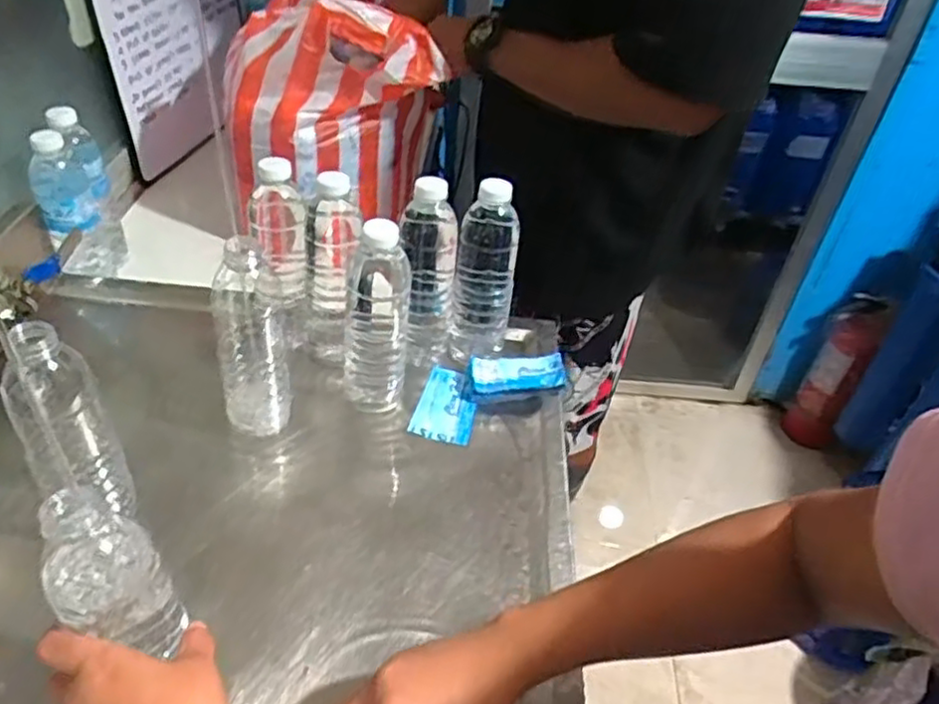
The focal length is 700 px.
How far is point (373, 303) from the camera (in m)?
0.642
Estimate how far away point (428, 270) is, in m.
0.686
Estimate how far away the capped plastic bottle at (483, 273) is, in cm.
73.1
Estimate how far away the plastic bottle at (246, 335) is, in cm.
62.8
